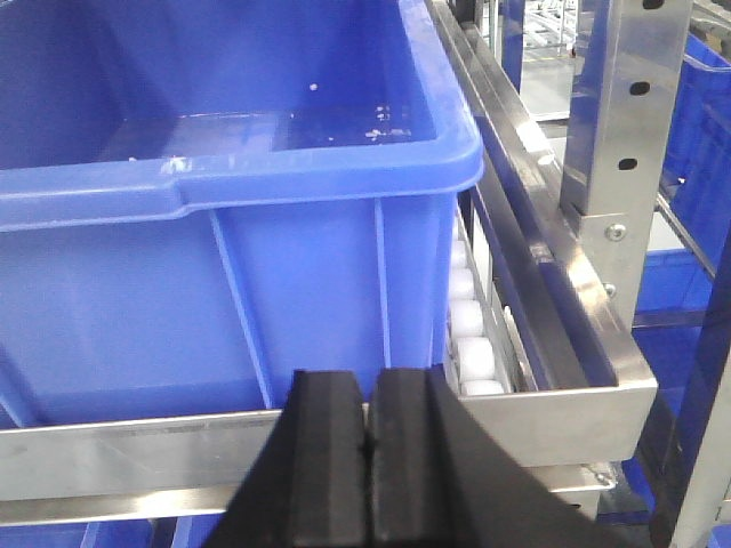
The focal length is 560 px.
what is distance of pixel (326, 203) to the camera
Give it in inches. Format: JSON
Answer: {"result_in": 9.2}
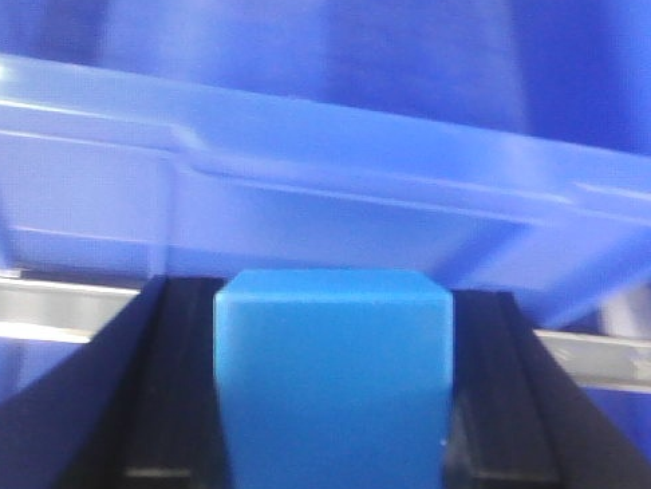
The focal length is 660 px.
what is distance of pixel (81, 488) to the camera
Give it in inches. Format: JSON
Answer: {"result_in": 2.7}
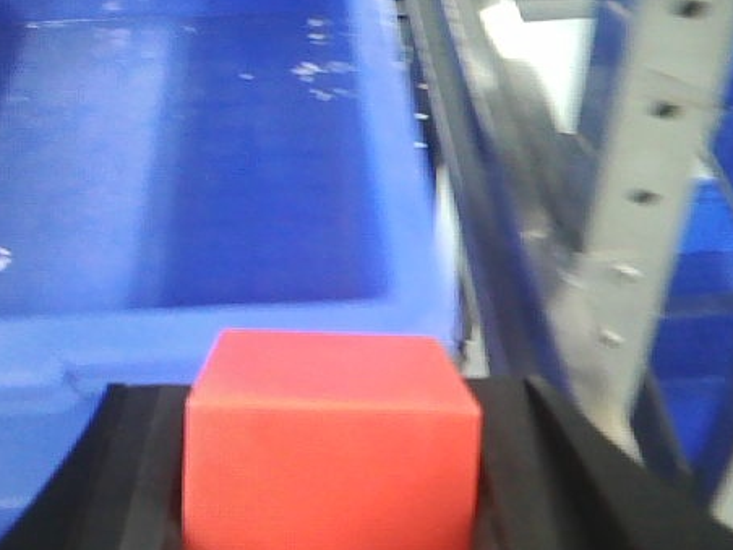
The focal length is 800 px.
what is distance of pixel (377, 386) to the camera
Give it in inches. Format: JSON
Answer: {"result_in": 3.7}
